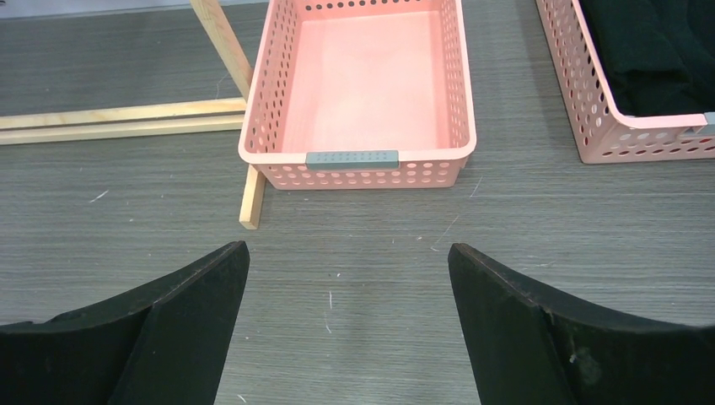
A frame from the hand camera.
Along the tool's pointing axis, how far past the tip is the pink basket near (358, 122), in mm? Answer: 266 mm
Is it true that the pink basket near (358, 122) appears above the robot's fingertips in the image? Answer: yes
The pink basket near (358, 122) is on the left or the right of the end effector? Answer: right
